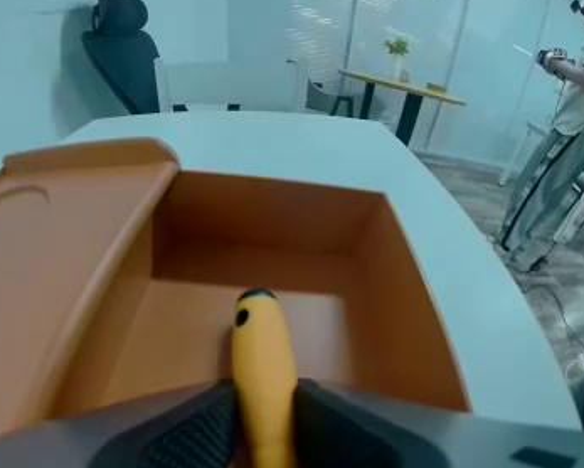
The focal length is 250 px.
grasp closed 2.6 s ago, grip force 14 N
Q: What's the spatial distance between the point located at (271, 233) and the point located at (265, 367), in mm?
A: 87
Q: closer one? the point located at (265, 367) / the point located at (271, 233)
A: point located at (265, 367)
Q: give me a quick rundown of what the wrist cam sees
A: The gripper is holding a yellow, elongated object with dark marks at its tip, over an open orange-brown box on a white table. Behind the table there are chairs and a small wooden-topped table with a potted plant. Someone or something is partly visible at the right edge, with cables on the floor.
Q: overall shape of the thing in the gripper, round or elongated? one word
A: Elongated
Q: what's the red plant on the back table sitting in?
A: The plant is green; it's in a whitish pot or vase.
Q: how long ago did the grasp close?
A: 2.6 s ago
